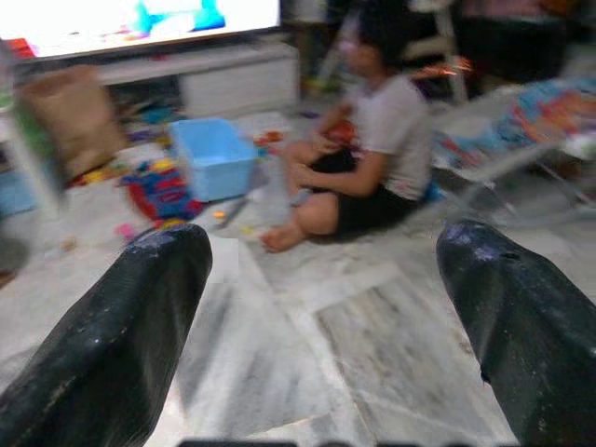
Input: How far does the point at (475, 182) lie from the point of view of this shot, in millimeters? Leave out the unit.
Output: 1195
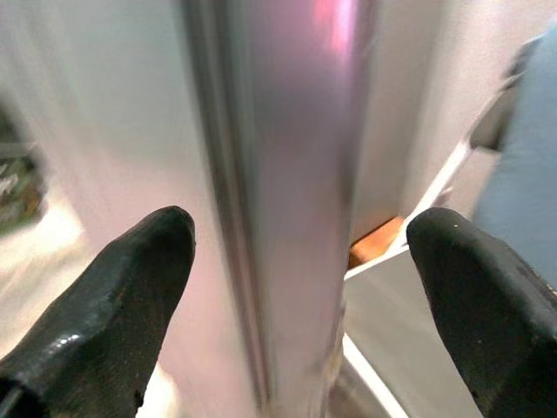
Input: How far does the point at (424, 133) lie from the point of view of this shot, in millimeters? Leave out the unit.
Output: 871
